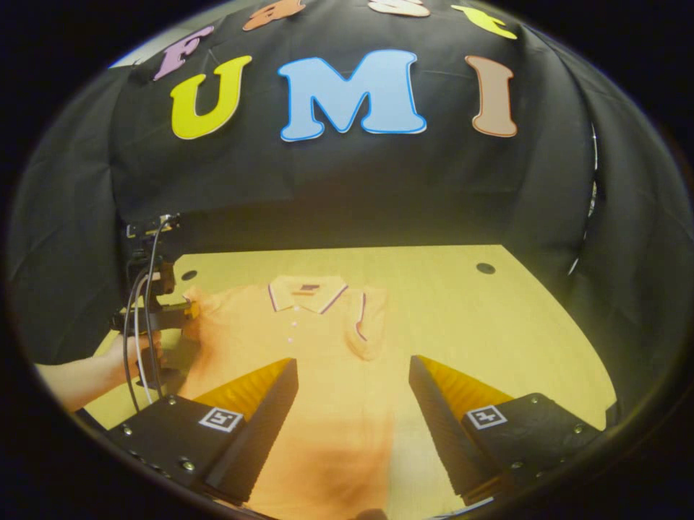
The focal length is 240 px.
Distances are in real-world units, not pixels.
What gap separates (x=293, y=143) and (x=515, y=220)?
0.672 meters

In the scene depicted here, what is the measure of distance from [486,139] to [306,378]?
2.296ft

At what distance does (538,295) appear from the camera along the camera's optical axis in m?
0.400

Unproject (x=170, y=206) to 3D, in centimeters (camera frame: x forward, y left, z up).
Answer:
(58.8, 59.2, 20.9)

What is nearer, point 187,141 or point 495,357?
point 495,357

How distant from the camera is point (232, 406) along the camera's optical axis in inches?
2.98

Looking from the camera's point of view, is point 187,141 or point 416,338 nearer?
point 416,338

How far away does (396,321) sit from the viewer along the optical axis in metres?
0.396

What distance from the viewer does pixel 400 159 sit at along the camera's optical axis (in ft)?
1.615

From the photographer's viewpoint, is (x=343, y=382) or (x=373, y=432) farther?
(x=343, y=382)

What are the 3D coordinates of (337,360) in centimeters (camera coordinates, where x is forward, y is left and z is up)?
(32.7, 1.5, -17.7)

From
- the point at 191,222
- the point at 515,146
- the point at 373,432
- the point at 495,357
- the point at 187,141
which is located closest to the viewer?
the point at 373,432

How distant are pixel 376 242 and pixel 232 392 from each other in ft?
1.921

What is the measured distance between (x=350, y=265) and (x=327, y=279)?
0.090 meters

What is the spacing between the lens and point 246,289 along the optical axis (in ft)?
1.555

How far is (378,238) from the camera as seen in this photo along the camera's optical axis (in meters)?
0.634

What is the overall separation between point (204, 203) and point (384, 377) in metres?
0.684

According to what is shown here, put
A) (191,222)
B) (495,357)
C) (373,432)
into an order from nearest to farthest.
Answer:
(373,432)
(495,357)
(191,222)

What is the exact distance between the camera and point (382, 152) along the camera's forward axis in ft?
1.595

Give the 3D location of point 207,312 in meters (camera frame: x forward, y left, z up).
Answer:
(0.430, 0.306, -0.127)

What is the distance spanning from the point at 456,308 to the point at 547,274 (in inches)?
17.34

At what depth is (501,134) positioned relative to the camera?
41.2 cm

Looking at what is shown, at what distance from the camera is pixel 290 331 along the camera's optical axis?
0.386 m
